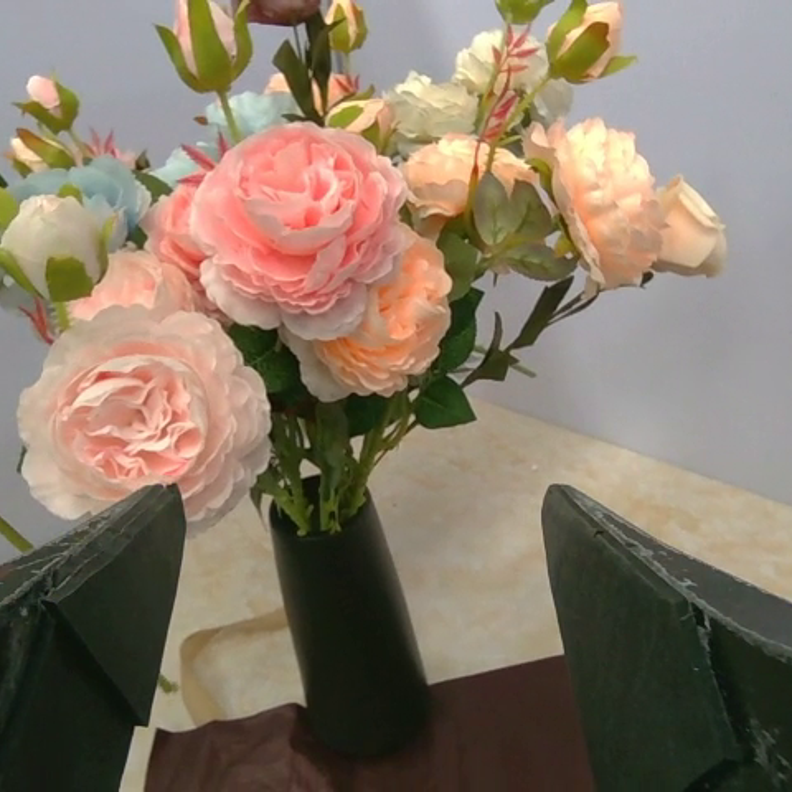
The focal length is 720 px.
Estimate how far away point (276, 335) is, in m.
0.291
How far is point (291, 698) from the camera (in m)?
0.601
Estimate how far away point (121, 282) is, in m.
0.243
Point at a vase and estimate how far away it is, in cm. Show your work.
Location: (345, 634)
Endpoints: (292, 640), (408, 615)
Span in the image = √((408 − 292)² + (640 − 615)²) = 119 px
True span ≈ 8.5 cm
Depth = focal length × true span ÷ span in the image = 720 × 8.5 ÷ 119 = 51.4 cm
